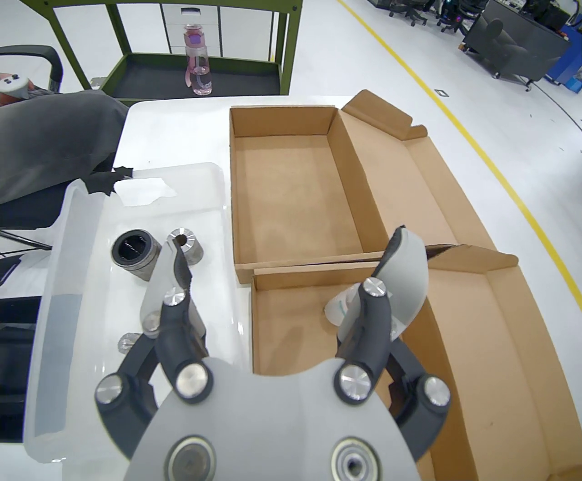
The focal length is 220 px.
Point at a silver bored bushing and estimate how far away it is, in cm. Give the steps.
Position in the image: (134, 244)
Endpoints: (126, 270), (147, 232)
Size in pixels = √((147 - 126)² + (270 - 232)²) = 43 px
Physical size ≈ 5.1 cm
Depth = focal length × physical size / size in pixels = 220 × 5.1 / 43 = 26.1 cm
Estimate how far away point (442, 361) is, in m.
0.242
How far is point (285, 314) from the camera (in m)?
0.308
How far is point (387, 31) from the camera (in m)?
2.559
